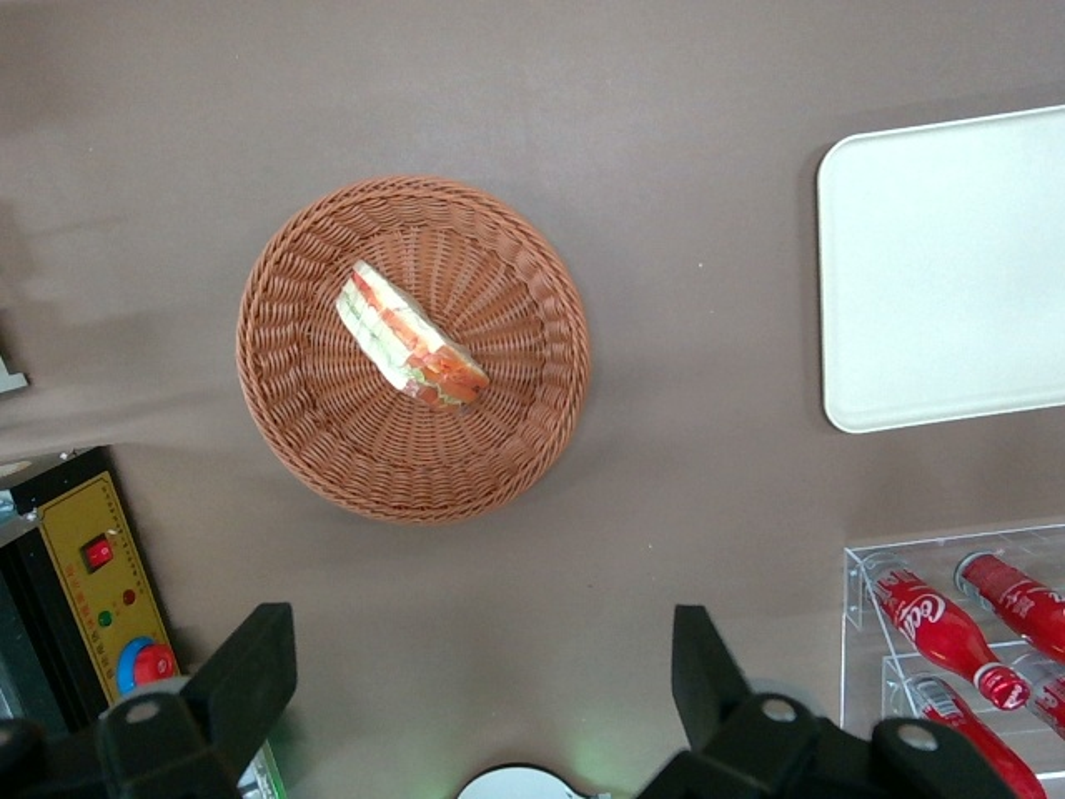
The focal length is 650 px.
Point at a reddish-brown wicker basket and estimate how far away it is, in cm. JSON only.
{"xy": [393, 458], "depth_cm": 60.2}
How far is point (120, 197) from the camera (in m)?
0.556
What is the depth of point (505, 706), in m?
0.693
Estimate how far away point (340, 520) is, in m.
0.635
